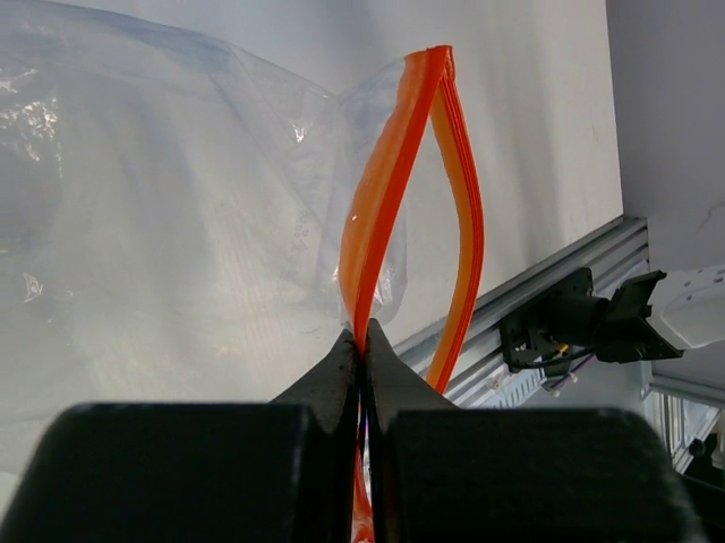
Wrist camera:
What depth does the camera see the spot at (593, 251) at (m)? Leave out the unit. 0.64
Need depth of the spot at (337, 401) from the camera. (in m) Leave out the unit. 0.08
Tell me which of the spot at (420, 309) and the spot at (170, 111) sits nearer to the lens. spot at (170, 111)
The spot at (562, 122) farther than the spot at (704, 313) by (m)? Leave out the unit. 0.16
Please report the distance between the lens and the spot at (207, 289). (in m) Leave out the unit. 0.30
